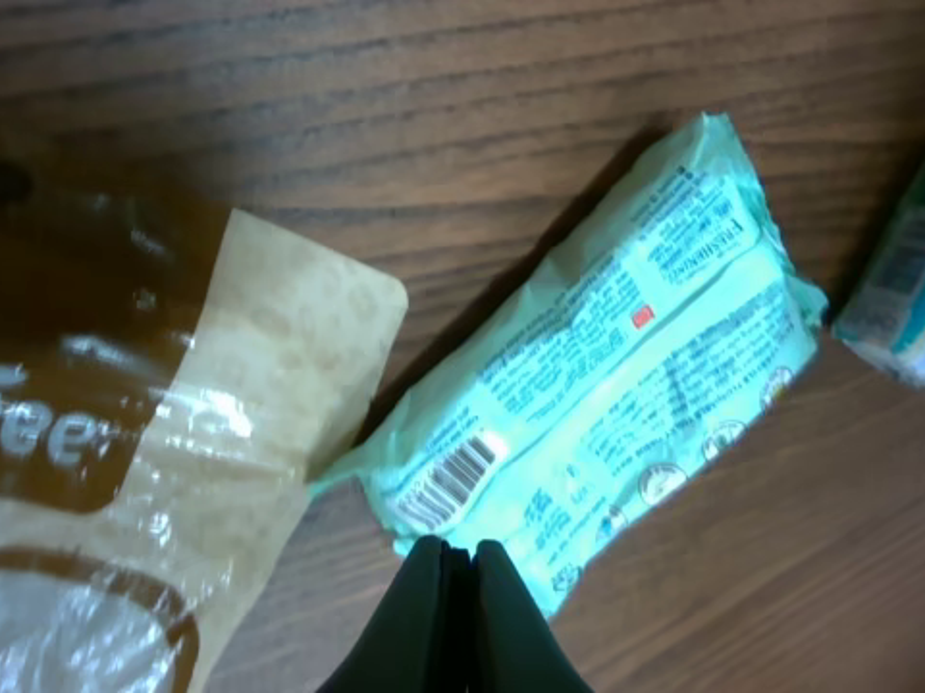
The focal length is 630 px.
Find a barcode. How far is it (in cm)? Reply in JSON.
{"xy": [438, 497], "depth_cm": 14.1}
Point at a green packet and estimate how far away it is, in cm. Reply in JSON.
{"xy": [638, 353], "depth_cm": 14.7}
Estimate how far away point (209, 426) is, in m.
0.130
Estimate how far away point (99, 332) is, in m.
0.115
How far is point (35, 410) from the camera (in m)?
0.111
